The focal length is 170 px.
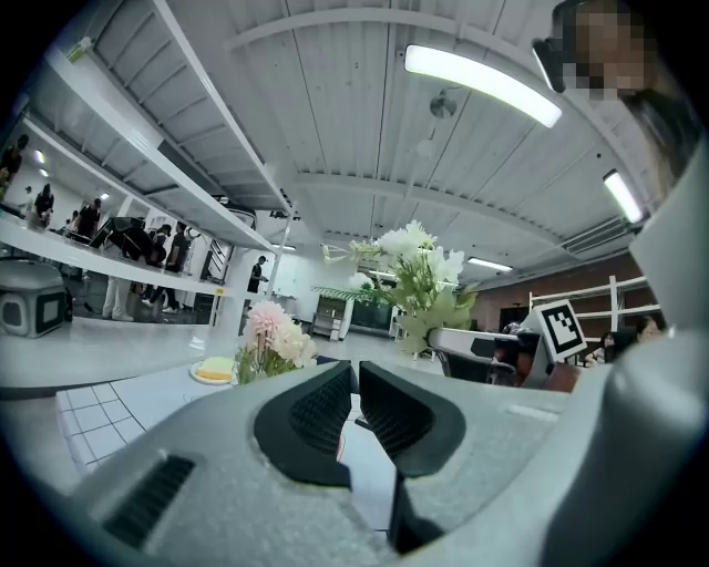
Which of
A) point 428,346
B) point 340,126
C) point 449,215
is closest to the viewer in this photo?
point 428,346

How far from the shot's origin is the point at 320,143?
5.623 feet

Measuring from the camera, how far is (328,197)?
9.206 feet

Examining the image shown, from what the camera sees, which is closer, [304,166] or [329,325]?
[304,166]

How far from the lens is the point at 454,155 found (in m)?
1.50

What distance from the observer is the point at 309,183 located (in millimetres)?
2240

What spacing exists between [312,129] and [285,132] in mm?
371

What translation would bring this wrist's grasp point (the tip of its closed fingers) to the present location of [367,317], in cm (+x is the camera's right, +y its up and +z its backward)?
(36.3, -105.7, -470.2)

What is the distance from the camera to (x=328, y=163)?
203.8cm

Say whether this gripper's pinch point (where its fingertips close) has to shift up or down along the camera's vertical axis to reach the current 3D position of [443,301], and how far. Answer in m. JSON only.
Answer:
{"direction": "up", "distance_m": 0.024}

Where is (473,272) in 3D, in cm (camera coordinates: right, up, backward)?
(361.4, 19.6, -445.9)

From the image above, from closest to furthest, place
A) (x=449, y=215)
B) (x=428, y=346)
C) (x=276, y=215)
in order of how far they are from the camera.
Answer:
1. (x=428, y=346)
2. (x=449, y=215)
3. (x=276, y=215)

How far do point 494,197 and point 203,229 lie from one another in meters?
3.50

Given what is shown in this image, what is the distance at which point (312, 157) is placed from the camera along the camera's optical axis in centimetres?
195.7

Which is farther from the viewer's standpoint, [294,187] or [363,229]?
[363,229]

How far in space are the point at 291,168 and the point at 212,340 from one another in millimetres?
2361

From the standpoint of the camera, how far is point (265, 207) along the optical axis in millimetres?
1496

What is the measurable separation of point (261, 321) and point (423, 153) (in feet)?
6.20

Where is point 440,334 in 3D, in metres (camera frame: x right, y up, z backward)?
(0.105, -0.068, -0.187)

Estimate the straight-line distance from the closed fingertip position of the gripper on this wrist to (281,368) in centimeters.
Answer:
15.0

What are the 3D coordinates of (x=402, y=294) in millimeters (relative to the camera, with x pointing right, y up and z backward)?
(76, -23, -258)

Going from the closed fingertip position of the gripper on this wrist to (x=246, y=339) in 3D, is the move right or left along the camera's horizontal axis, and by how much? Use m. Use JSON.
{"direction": "left", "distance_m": 0.162}

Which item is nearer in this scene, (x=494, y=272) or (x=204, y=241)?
(x=204, y=241)

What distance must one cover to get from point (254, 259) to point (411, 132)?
2.18 m

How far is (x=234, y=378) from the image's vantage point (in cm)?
41.8

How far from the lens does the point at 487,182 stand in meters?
1.69

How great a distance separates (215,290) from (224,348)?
19.35 inches
